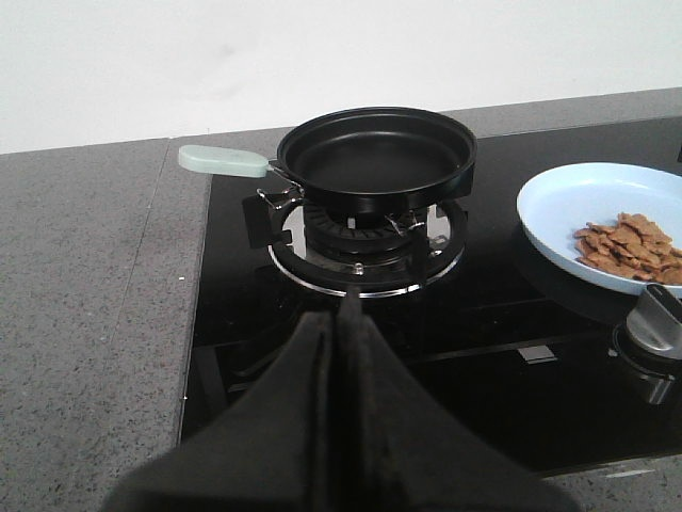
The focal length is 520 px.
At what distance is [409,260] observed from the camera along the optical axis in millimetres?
419

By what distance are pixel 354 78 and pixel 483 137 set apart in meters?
0.182

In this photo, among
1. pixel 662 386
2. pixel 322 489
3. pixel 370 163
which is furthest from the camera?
pixel 370 163

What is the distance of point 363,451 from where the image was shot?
0.074 m

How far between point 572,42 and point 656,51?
5.11 inches

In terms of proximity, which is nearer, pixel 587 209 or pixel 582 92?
pixel 587 209

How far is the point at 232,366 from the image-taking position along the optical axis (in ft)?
1.191

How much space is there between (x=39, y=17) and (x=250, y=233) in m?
0.383

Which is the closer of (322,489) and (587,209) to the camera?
(322,489)

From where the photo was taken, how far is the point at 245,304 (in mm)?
414

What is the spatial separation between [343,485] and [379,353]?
2.3 cm

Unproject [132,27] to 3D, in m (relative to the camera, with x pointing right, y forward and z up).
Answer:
(-0.240, 0.605, 0.235)

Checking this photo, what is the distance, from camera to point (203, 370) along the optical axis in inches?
14.25

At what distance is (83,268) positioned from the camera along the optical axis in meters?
0.467

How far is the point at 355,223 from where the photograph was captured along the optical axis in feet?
1.432

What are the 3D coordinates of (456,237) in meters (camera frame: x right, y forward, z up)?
(0.099, 0.452, -0.004)

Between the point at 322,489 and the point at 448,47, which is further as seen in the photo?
the point at 448,47

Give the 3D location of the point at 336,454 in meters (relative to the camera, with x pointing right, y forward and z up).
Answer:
(-0.001, 0.086, -0.036)

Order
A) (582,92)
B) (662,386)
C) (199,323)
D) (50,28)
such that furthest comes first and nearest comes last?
(582,92)
(50,28)
(199,323)
(662,386)

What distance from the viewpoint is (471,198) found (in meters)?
0.527

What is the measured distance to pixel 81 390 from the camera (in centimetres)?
35.6

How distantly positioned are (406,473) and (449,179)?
33.7cm

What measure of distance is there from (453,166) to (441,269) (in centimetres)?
8.6
